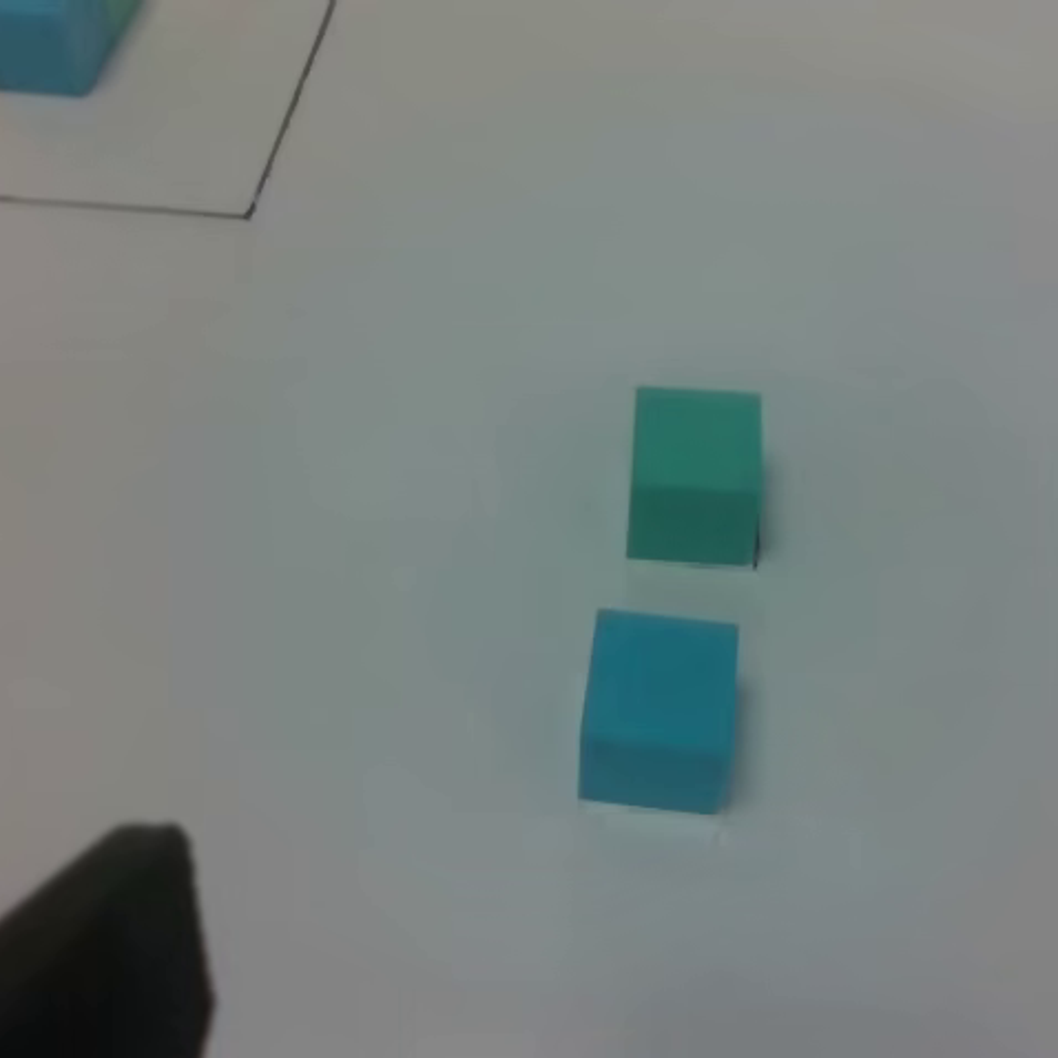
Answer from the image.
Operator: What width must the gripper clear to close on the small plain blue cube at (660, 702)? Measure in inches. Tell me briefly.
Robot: The small plain blue cube at (660, 702): about 1.6 inches.
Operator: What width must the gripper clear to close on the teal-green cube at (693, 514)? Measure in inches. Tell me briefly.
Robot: The teal-green cube at (693, 514): about 1.5 inches.
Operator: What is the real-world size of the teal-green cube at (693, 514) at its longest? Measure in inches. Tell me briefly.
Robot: Around 2.2 inches, longest side.
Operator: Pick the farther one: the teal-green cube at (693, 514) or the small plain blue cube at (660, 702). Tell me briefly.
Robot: The teal-green cube is further.
